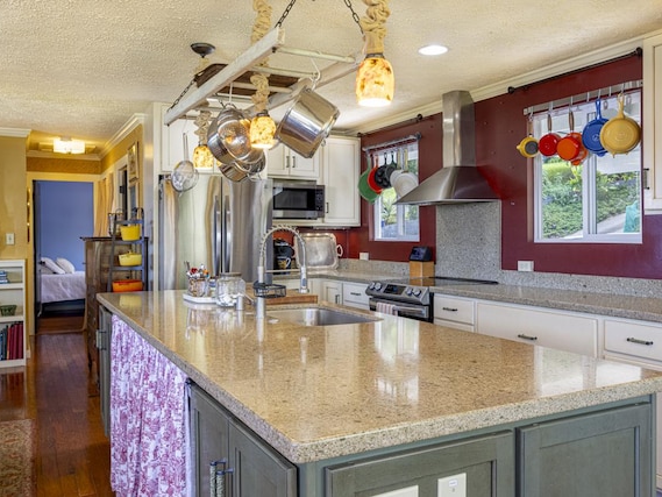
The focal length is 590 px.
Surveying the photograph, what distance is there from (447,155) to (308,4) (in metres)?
2.03

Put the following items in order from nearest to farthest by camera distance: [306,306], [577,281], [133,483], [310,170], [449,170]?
[133,483] < [306,306] < [577,281] < [449,170] < [310,170]

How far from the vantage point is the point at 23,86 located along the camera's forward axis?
435 cm

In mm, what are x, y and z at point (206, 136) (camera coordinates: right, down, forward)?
(-654, -587, 3126)

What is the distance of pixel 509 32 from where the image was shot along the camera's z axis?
3.19m

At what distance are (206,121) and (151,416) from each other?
63.4 inches

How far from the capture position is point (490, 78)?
13.6 feet

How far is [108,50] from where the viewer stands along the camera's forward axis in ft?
11.5

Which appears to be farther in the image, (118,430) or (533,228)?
(533,228)

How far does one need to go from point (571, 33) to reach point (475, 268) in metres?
1.89

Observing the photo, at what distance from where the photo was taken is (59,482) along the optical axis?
3095 millimetres

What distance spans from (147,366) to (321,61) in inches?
91.2

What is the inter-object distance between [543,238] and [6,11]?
3404mm

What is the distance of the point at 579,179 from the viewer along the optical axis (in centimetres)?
377

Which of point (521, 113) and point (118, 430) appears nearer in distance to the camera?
point (118, 430)

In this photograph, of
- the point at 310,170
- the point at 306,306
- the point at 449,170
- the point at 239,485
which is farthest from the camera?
the point at 310,170

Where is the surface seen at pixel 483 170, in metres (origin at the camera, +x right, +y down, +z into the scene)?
(1.15, -0.59, 4.45)

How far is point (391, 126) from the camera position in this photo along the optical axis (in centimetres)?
554

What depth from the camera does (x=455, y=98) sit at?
4.45 metres

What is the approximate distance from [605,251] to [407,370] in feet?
8.08

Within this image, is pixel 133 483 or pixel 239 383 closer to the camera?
pixel 239 383

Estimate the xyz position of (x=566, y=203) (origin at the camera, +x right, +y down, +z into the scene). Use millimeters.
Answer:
(1555, -300, 3872)

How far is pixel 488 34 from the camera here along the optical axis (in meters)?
3.22
